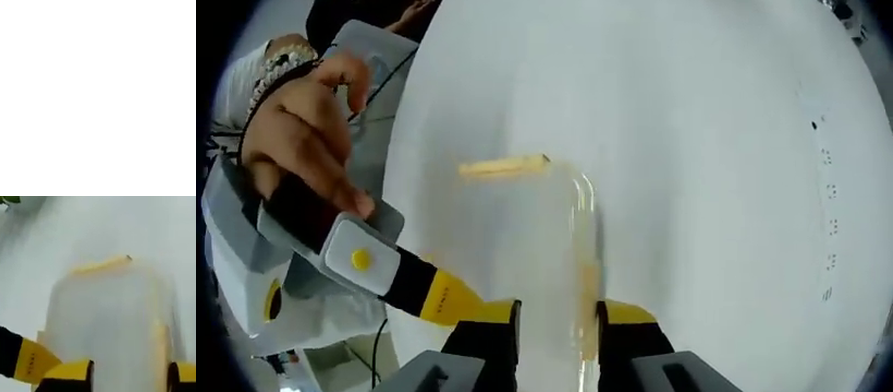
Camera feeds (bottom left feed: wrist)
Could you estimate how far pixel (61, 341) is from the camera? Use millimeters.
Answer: approximately 256 millimeters
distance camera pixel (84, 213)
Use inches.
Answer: approximately 14 inches
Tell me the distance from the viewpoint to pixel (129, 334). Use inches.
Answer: approximately 8 inches
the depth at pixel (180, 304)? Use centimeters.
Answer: approximately 19 centimeters
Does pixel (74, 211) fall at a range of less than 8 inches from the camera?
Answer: no
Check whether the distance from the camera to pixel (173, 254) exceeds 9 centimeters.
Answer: yes
